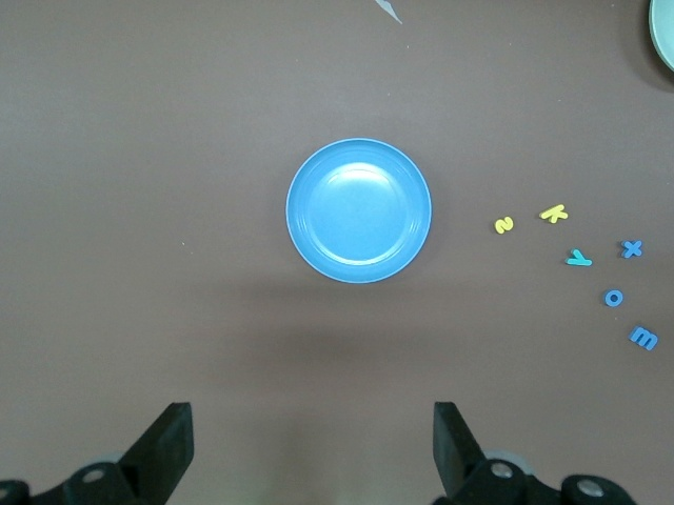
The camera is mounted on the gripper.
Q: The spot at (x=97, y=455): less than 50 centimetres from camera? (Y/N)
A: N
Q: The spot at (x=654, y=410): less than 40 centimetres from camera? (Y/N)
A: N
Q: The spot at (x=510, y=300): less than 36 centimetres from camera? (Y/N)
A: N
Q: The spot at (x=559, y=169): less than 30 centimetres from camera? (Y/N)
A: N
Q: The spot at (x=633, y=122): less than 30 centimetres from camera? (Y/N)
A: N
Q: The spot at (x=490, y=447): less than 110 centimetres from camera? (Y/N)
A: Y
